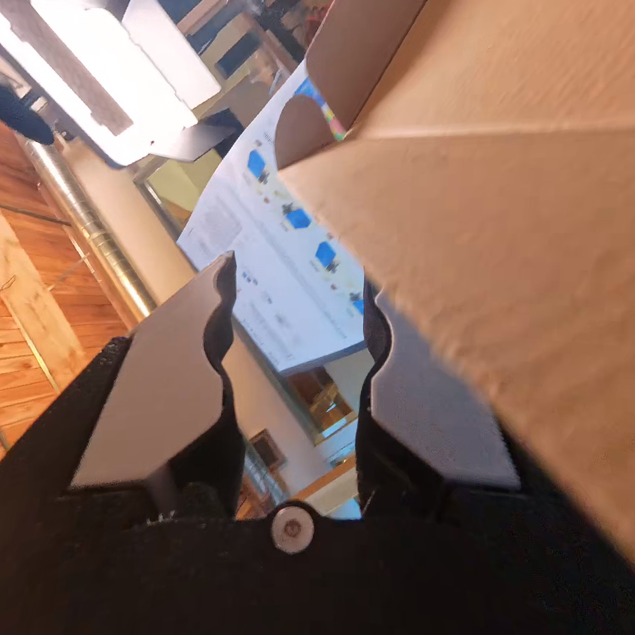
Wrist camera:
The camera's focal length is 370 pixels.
Can you tell how far pixel 381,332 is from the camera, in inches? -> 4.0 inches
Which one's nearer, pixel 210,314 or pixel 353,214? -> pixel 210,314
Farther one, pixel 429,480 or pixel 585,50? -> pixel 585,50
Of pixel 447,199 and pixel 142,269, which sits deeper in the scene? -> pixel 142,269
How far are pixel 585,50 and pixel 210,314 from each other, in inches? -> 4.5 inches
